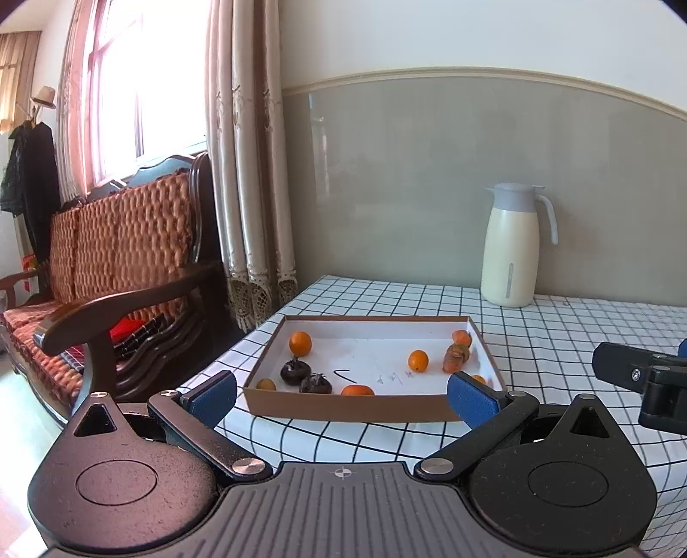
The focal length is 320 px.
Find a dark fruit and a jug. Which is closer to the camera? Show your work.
Dark fruit: pixel (294, 371), depth ~ 44.4 cm
Jug: pixel (511, 243), depth ~ 60.3 cm
Compare the depths: 44.4 < 60.3
Closer to the camera: dark fruit
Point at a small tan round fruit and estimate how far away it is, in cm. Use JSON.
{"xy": [265, 384], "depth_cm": 41.2}
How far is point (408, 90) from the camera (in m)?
0.67
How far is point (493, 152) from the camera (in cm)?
65.2
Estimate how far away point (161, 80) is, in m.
1.02
